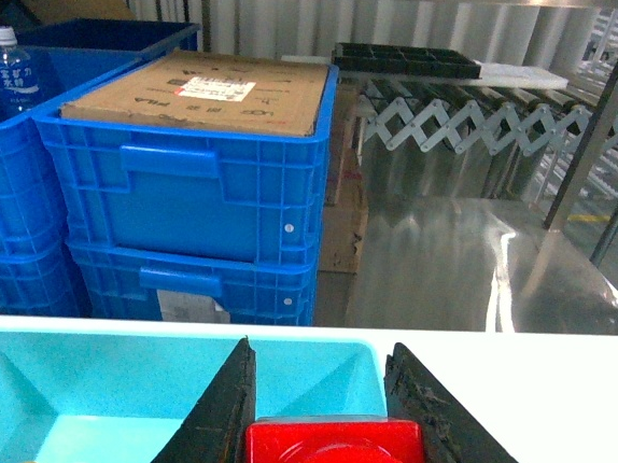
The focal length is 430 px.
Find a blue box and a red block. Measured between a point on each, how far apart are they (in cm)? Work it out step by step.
Blue box: at (87, 406), depth ≈ 38.7 cm
Red block: at (322, 460), depth ≈ 6.6 cm
Offset across the image ≈ 20.8 cm
Depth offset = 38.7 − 6.6 = 32.1 cm
Distance = √(offset across the image² + depth offset²) = √(20.8² + 32.1²) = 38.2 cm
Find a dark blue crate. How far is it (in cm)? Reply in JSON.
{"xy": [124, 278], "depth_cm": 55.8}
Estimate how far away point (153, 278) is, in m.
0.533
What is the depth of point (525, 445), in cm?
39.8
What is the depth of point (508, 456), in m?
0.068
